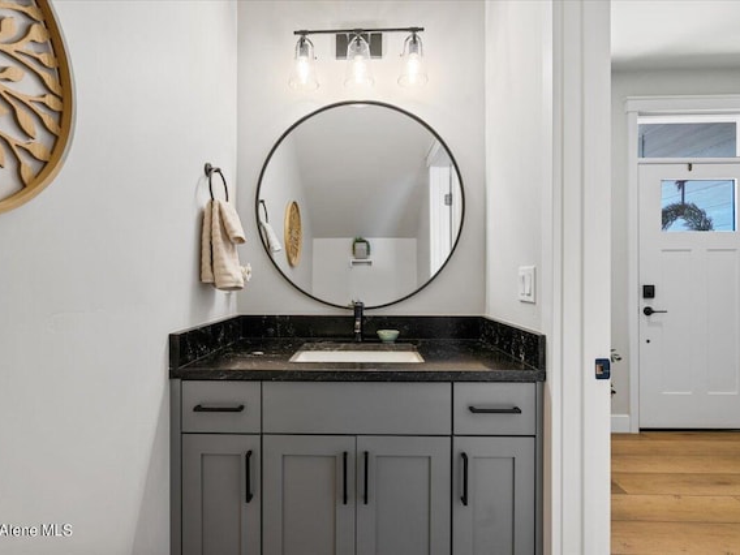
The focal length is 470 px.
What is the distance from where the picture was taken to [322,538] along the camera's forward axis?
146cm

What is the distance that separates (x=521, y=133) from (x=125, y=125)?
1237 millimetres

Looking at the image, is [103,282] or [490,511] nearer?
[103,282]

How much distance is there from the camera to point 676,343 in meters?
3.56

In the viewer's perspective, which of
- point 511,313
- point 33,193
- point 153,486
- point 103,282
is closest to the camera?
point 33,193

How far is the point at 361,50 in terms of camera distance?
209cm

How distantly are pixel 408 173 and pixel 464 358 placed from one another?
94 centimetres

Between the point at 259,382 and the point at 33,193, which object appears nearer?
the point at 33,193

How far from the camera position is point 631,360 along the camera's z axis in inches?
139

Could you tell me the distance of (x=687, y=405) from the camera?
3.56 metres

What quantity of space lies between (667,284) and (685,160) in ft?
3.03

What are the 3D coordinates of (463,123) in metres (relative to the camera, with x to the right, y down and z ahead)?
(0.43, -0.71, 2.20)

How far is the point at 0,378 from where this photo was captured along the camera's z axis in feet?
2.71

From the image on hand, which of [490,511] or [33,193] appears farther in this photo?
[490,511]

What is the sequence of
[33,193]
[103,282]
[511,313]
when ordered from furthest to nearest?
1. [511,313]
2. [103,282]
3. [33,193]

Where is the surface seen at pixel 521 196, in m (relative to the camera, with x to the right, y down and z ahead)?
(0.53, -0.28, 1.66)

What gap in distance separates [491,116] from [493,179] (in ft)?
0.89

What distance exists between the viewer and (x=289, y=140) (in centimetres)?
219

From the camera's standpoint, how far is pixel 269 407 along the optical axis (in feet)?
4.82

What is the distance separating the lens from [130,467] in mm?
1214

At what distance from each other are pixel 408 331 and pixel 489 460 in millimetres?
808

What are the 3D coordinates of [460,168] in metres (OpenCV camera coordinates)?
(0.42, -0.50, 2.21)

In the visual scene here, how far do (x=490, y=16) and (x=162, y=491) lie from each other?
2.25m
